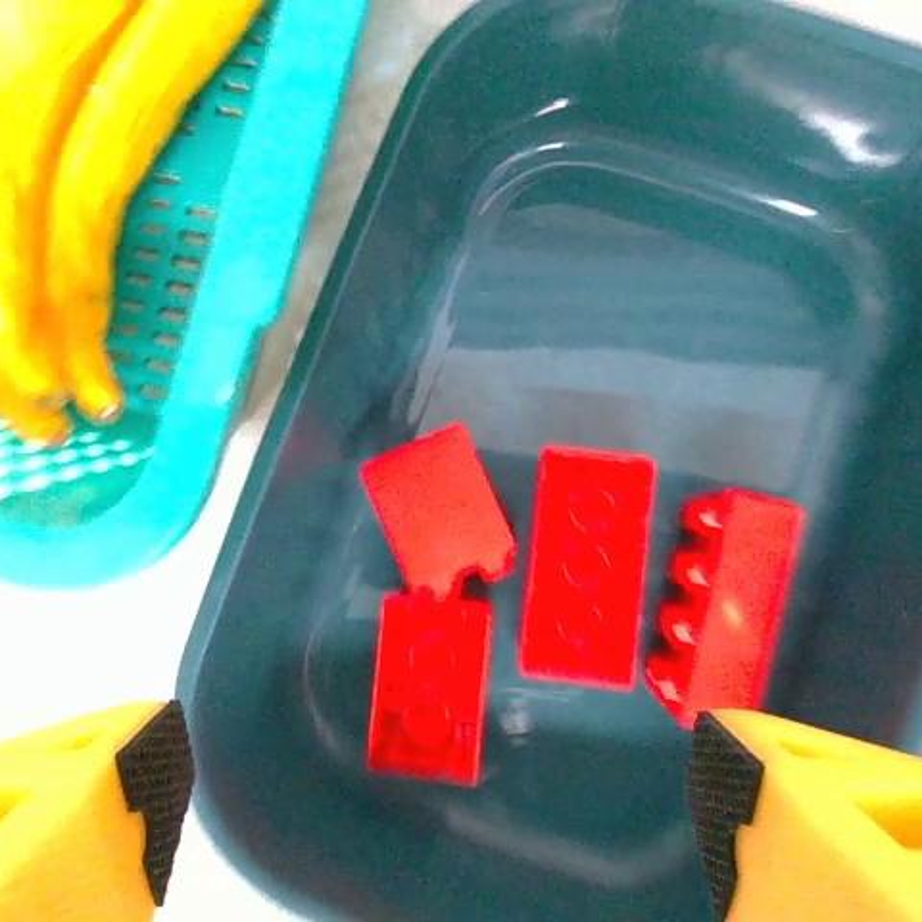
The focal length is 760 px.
Suppose the planner flips the frame vertically. Which side, left or right, holds the dark teal tub at pixel (738, 241)?
Answer:
Right.
Which way should the camera pan to push the dark teal tub at pixel (738, 241) out of the frame as quickly as possible: right or left?
Answer:
Left.
